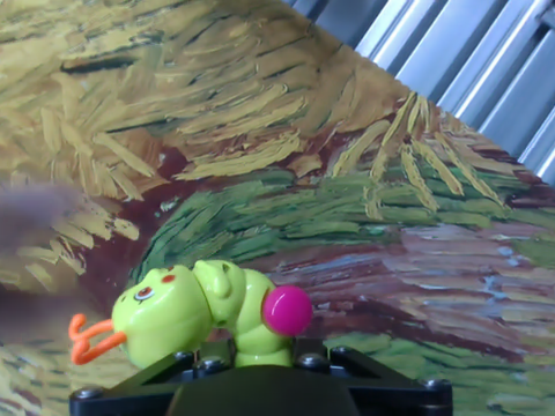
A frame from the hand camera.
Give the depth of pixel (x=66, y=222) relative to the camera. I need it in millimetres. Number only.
404
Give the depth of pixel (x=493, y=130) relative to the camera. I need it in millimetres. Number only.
397
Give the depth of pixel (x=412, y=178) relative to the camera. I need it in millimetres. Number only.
397
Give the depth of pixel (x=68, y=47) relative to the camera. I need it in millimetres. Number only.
406
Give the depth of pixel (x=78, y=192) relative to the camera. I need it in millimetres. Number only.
404
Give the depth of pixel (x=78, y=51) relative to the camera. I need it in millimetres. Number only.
406
